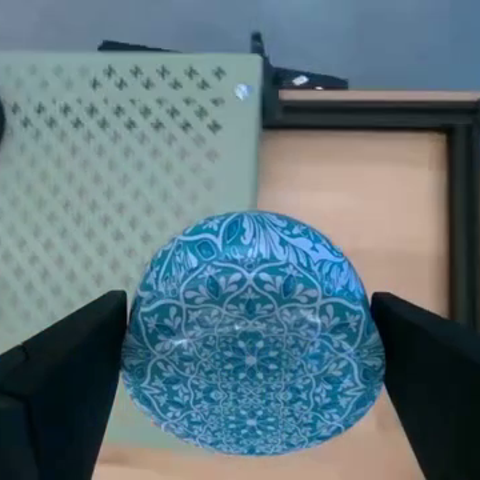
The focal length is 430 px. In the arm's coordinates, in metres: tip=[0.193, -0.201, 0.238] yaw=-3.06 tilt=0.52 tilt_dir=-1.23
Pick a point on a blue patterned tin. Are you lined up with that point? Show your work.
Blue patterned tin: at (252, 332)
Where the gripper would land: (255, 310)
Offset right in the image ≈ 0.001 m
Offset up in the image ≈ -0.004 m
Image right, in the arm's axes = (cos(yaw), sin(yaw)) = (cos(-3.06), sin(-3.06)) = (-0.997, -0.082)
Image up, in the arm's axes = (-sin(yaw), cos(yaw)) = (0.082, -0.997)
Move = offset right * image right + offset up * image up = 0.001 * (-0.997, -0.082) + (-0.004) * (0.082, -0.997) = (-0.001, 0.004) m
Goal = tip + move = (0.193, -0.201) + (-0.001, 0.004) = (0.192, -0.197) m
Length of the move = sqrt((-0.001)^2 + 0.004^2) = 0.004 m
Lined up (within 0.02 m)? 0.004 < 0.02, so yes
